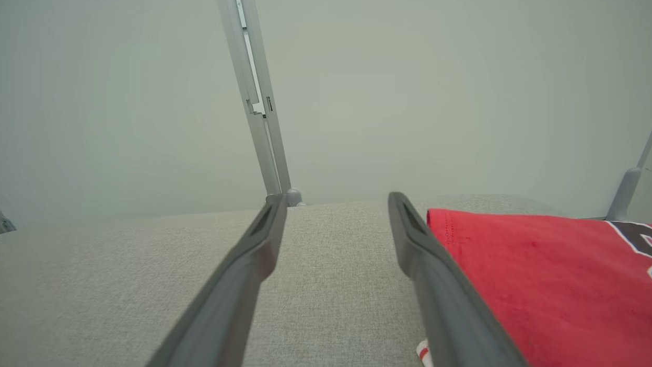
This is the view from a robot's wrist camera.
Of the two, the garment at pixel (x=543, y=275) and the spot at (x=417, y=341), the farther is the spot at (x=417, y=341).
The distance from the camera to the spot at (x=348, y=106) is 24.6 inches.
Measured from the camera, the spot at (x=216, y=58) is 23.0 inches away.
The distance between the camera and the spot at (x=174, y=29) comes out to 22.0 inches.
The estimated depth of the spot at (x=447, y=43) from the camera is 21.6 inches.
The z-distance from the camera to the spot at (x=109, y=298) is 10.8 inches.
